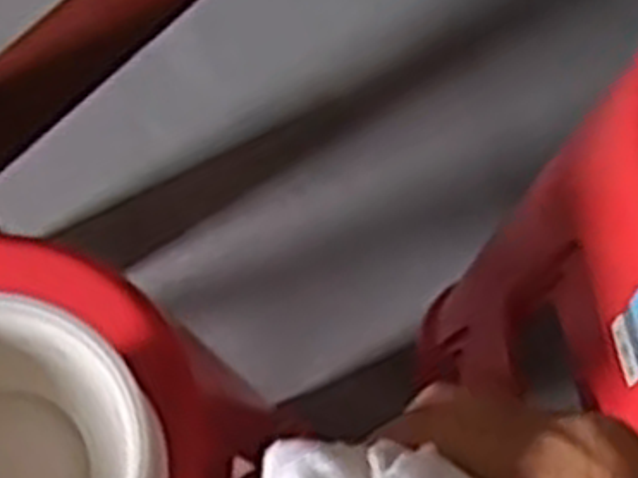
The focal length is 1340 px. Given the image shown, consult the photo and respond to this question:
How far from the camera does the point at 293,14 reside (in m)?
1.208

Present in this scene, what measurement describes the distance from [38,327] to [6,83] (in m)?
0.461

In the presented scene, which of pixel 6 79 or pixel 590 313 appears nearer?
pixel 590 313

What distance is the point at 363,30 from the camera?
1236mm

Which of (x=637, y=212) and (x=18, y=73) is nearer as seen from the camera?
(x=637, y=212)

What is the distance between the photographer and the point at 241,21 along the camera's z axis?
1.175 metres

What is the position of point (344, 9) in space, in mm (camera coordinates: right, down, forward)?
(25, -212, 1250)

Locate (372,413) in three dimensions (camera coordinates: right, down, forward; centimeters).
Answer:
(4.0, 12.8, 98.2)

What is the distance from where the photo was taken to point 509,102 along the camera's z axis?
3.719 ft

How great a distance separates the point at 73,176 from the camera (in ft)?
3.566

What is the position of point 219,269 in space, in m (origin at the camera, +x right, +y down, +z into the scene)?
(-0.080, 0.025, 1.099)

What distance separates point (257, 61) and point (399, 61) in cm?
12.9

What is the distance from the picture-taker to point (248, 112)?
1.174m

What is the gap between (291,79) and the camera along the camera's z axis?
1198 mm

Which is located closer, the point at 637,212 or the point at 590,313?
the point at 637,212

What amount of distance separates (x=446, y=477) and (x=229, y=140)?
891 millimetres

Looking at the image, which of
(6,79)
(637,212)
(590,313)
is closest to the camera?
(637,212)

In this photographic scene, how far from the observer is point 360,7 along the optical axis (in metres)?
1.249

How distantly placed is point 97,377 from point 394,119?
724 millimetres

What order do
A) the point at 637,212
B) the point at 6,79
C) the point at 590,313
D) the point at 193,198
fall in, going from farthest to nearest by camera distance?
the point at 193,198 → the point at 6,79 → the point at 590,313 → the point at 637,212

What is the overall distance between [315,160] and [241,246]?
0.347 ft

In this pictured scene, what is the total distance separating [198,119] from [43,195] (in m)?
0.150

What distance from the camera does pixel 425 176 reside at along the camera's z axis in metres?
1.109
